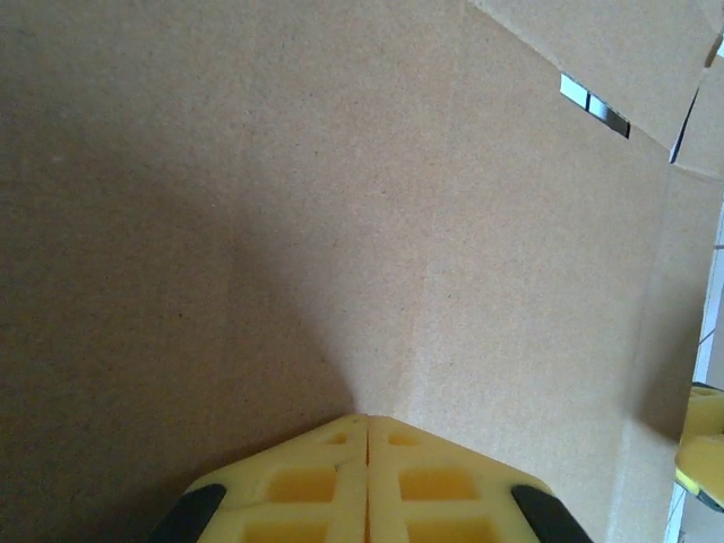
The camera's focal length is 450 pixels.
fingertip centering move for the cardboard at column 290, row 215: 1cm to the left, then 5cm up.
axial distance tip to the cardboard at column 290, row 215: 1cm.
